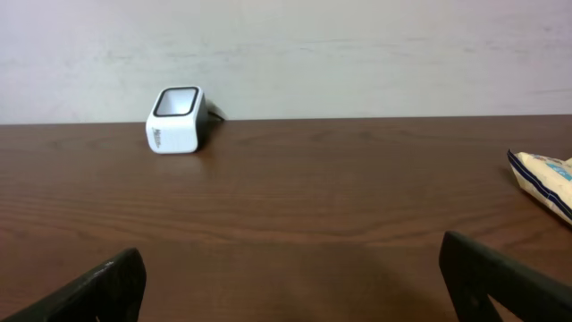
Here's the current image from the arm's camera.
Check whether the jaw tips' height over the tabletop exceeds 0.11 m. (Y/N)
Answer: Y
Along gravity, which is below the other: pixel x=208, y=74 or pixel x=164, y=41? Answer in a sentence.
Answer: It's pixel x=208, y=74.
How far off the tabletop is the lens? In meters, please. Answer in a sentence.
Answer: The camera is at 0.248 m.
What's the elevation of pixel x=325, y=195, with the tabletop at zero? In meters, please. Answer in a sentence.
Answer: Its height is 0.000 m.
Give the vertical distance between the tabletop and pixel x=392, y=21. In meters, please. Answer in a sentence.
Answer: Its height is 0.183 m.
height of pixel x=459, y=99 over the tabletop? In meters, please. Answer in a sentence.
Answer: It's 0.043 m up.
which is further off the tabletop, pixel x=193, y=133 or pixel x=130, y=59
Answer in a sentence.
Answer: It's pixel x=130, y=59.
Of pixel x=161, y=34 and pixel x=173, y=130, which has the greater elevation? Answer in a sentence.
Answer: Pixel x=161, y=34 is higher.
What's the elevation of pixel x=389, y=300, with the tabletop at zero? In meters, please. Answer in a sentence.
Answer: It's 0.000 m up.
